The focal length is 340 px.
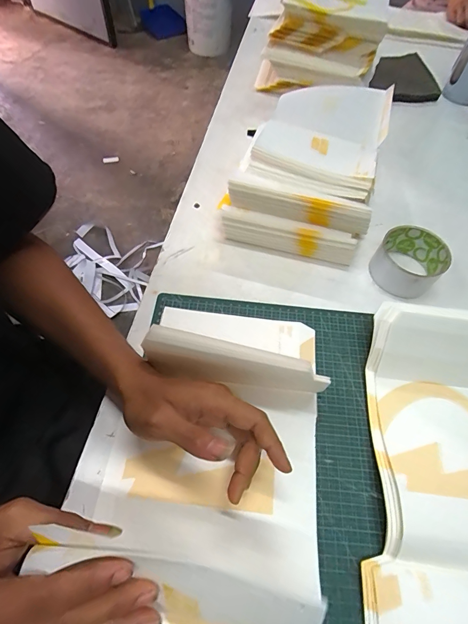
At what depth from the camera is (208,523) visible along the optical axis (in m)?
0.290

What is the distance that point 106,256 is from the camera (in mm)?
1299

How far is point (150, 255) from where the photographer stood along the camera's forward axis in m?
1.324

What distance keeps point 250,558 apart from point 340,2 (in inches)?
35.36

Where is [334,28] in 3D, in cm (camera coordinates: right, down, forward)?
(18.1, -51.3, 62.1)

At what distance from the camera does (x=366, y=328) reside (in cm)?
40.7

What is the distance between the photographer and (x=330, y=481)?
1.053 feet

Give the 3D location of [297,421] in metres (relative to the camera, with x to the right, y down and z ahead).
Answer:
(0.062, 0.108, 0.339)

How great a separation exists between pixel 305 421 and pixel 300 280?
0.185 metres

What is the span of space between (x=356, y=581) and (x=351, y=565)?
11 mm

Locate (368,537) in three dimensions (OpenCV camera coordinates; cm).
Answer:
(11.6, 19.5, 29.7)

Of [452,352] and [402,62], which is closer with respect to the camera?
[452,352]

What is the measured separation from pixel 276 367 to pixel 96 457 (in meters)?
0.189

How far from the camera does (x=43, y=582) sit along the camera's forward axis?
0.188 m

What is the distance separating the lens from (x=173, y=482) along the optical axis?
1.010 feet

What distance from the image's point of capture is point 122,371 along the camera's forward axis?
305 millimetres

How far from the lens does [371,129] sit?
0.527 meters

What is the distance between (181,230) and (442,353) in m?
0.351

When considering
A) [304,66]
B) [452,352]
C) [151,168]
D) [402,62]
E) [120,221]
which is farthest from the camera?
[151,168]

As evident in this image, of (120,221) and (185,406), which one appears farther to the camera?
(120,221)

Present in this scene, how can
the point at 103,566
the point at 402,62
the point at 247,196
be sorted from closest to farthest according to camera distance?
the point at 103,566 → the point at 247,196 → the point at 402,62

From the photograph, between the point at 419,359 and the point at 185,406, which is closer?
the point at 185,406

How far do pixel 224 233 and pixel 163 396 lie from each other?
0.873 ft
